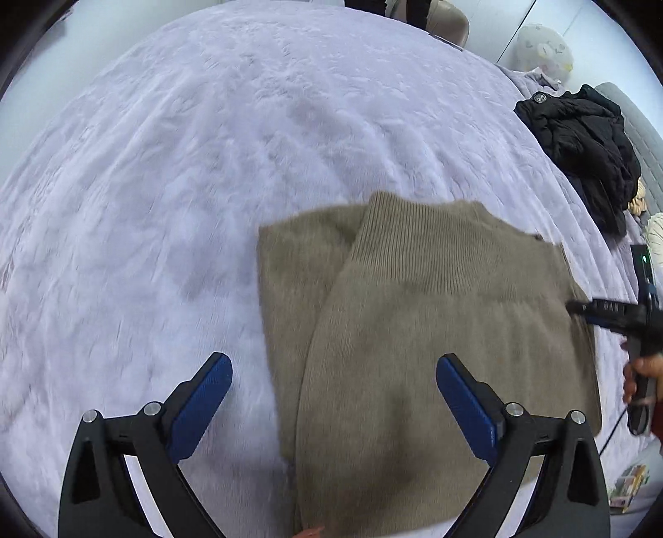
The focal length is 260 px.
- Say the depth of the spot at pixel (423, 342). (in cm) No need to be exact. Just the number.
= 18
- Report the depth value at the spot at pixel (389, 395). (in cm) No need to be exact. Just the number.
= 16
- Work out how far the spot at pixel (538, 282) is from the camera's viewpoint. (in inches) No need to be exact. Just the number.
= 9
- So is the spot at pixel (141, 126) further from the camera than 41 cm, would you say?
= No.
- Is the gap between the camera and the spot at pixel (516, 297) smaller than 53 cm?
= Yes.
